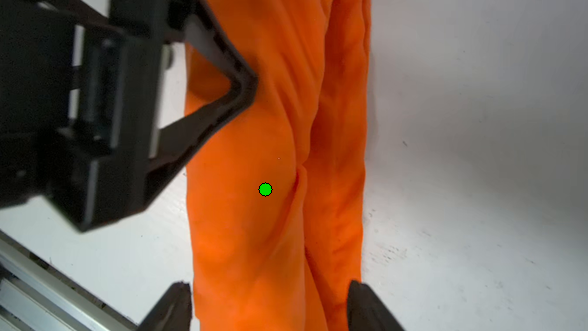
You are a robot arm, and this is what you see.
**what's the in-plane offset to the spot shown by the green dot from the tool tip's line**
0.1 centimetres to the right; 0.9 centimetres up.

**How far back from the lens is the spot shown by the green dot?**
13.0 centimetres.

